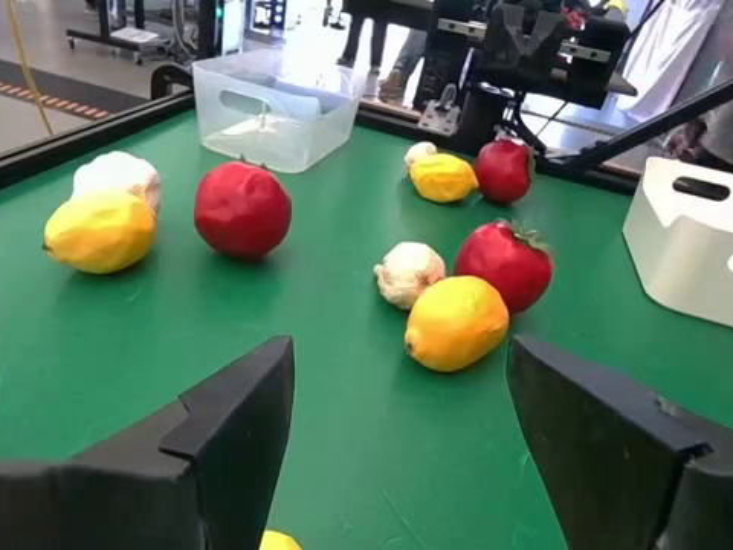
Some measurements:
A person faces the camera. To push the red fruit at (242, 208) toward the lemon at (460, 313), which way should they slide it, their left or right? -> left
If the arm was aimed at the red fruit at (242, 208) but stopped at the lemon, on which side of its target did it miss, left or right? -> right
